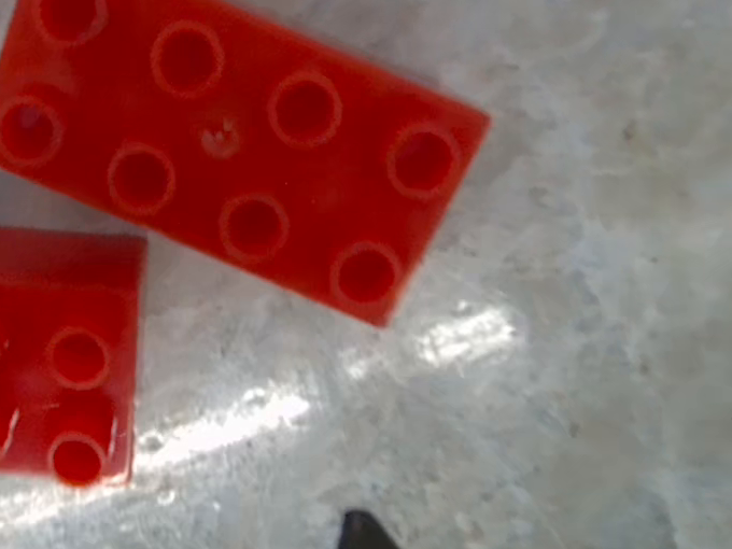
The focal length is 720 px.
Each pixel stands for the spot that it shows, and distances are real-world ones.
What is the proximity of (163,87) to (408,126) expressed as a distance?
3.2 cm

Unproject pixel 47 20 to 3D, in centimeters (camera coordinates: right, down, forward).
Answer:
(-3.9, -2.9, 8.2)

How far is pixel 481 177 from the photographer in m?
0.13

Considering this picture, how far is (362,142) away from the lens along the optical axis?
9.9 centimetres

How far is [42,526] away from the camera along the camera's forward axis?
0.14 metres

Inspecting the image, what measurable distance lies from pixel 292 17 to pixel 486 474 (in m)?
0.08

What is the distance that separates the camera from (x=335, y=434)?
0.14 meters

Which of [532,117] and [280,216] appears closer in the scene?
[280,216]

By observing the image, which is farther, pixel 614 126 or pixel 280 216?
pixel 614 126

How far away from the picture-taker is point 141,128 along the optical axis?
92mm

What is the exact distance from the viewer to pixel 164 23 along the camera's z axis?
87mm

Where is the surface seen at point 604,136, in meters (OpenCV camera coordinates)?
(0.035, -0.021, 0.127)

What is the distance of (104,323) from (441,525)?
78 millimetres

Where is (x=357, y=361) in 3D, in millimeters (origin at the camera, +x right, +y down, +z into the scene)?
(-3, 13, 135)

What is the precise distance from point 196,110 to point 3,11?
0.04 meters

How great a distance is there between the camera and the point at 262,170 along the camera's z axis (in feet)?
0.32

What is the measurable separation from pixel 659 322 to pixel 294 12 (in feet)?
0.25

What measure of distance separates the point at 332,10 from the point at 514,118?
3.3 centimetres

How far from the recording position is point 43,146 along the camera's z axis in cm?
8.9

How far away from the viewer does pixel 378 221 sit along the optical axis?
0.341ft
